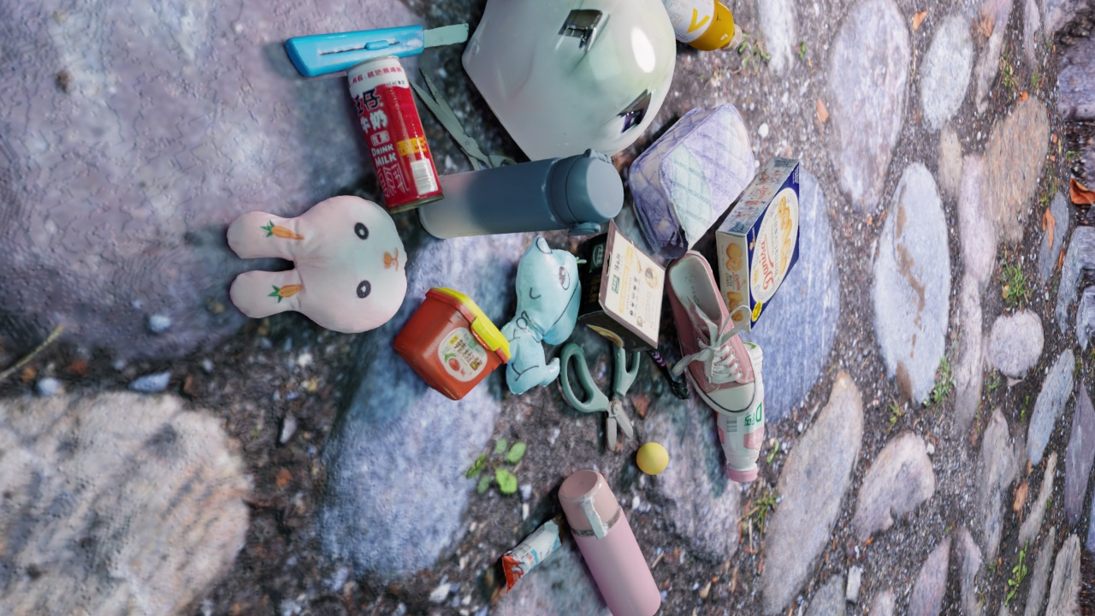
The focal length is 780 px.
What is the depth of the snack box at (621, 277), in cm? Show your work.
Edge pixels: (613, 220), (655, 348)
Actual span ≈ 15.8 cm
Span in the image = √((655 - 613)² + (348 - 220)²) = 135 px
Depth = focal length · actual span / span in the image = 780 · 15.8 / 135 = 91.3 cm
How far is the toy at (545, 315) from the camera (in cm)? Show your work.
Edge pixels: (559, 249), (519, 395)
Actual span ≈ 16.6 cm
Span in the image = √((559 - 519)² + (395 - 249)²) = 151 px
Depth = focal length · actual span / span in the image = 780 · 16.6 / 151 = 85.7 cm
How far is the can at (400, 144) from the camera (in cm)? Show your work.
Edge pixels: (370, 59), (416, 207)
Actual span ≈ 14.1 cm
Span in the image = √((416 - 370)² + (207 - 59)²) = 155 px
Depth = focal length · actual span / span in the image = 780 · 14.1 / 155 = 71.0 cm
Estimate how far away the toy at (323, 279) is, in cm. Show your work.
Edge pixels: (230, 285), (407, 284)
Actual span ≈ 15.3 cm
Span in the image = √((407 - 230)² + (285 - 284)²) = 177 px
Depth = focal length · actual span / span in the image = 780 · 15.3 / 177 = 67.4 cm
